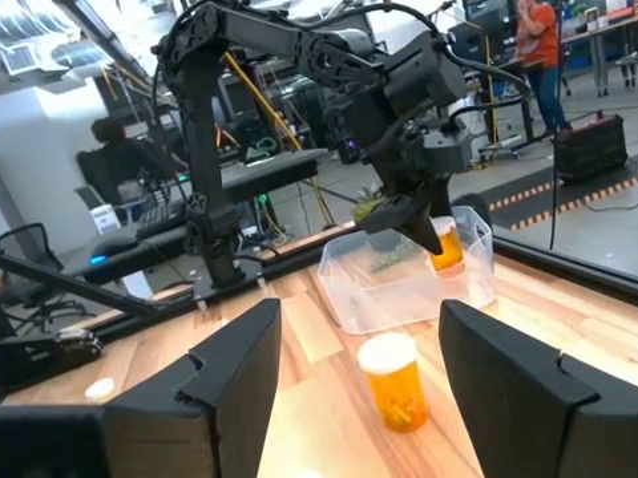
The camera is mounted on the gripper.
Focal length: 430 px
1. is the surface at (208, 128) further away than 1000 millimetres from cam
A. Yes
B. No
B
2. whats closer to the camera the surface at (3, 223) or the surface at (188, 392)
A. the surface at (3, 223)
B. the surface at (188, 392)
B
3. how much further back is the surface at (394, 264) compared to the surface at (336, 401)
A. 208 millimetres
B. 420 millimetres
A
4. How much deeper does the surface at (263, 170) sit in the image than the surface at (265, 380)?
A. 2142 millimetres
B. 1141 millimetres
B
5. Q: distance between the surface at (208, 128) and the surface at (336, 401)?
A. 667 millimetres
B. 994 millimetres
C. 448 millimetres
C
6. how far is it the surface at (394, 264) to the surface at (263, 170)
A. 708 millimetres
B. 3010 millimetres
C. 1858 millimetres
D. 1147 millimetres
A
